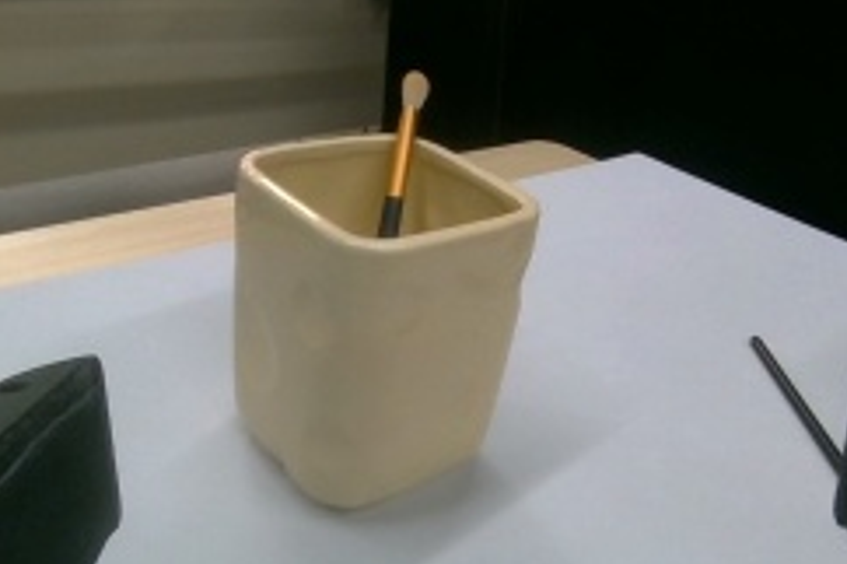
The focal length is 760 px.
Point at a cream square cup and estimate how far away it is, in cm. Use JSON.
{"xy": [376, 320], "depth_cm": 22.2}
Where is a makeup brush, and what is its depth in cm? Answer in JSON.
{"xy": [418, 85], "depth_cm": 28.7}
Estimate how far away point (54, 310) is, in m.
0.358
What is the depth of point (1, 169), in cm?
137.0
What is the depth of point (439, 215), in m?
0.291
